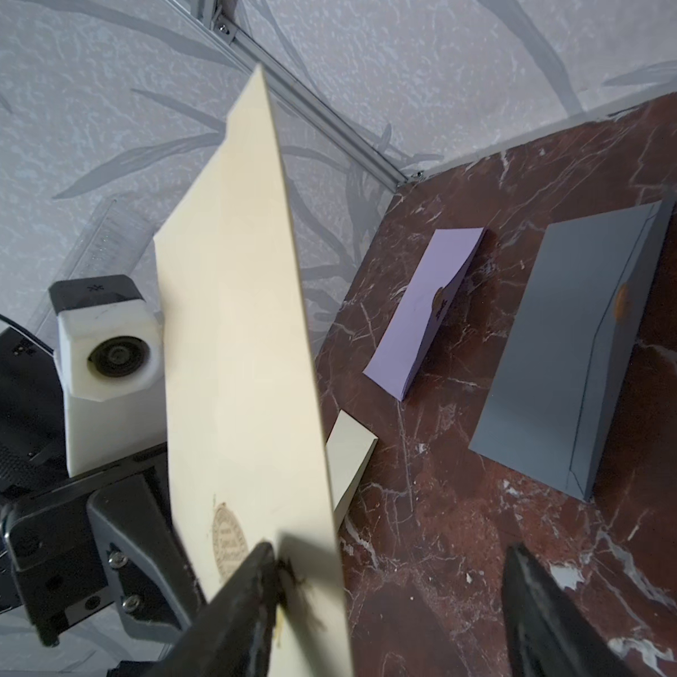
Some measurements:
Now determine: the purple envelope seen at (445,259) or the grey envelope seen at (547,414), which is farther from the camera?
The purple envelope
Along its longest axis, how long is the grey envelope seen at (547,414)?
21.9 cm
